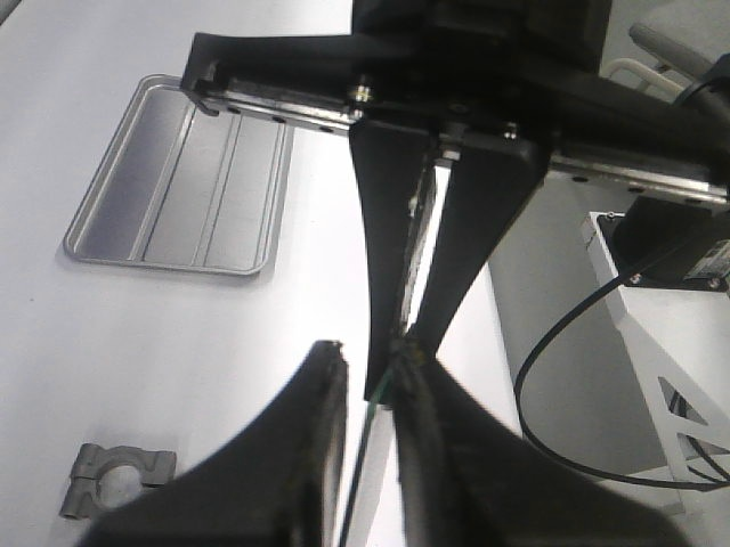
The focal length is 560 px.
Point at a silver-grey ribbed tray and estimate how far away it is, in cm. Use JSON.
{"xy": [184, 196], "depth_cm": 46.6}
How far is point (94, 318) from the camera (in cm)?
38.3
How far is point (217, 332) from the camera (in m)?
0.391
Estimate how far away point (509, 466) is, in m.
0.071
